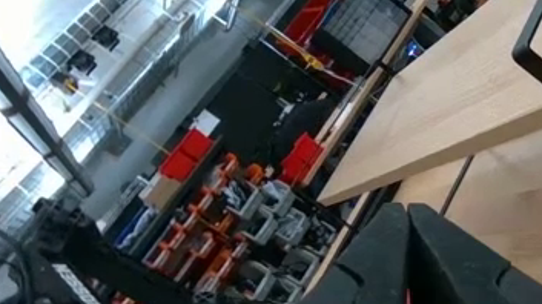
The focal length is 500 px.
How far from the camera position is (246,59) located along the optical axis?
4.021 meters

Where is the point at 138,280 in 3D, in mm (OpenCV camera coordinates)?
(-169, 168, 698)

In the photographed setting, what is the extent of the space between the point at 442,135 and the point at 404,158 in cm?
4.9

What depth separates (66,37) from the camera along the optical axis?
3.585 m

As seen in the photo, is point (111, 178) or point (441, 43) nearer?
point (441, 43)

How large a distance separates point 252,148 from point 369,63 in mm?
1655

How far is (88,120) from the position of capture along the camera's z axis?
3.750 metres

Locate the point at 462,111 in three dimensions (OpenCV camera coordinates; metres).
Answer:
(0.127, -0.027, 0.316)

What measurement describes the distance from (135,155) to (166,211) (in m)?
1.650

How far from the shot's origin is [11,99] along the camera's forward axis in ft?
9.551

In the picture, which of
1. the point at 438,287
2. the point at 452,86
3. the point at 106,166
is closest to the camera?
the point at 438,287

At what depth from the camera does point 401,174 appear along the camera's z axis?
36.9cm

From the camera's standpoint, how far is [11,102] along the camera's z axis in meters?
2.941

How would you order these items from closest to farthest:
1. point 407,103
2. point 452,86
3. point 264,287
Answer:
point 452,86, point 407,103, point 264,287

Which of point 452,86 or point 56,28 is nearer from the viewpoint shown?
point 452,86

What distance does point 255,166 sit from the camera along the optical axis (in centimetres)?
240.9

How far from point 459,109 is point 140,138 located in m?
3.711

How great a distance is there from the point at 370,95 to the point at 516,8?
2076mm

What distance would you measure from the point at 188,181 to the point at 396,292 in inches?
90.76

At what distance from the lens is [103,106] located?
12.309 ft

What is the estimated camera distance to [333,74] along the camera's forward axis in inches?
105.83

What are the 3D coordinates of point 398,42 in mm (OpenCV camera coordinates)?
(639, -550, 2421)
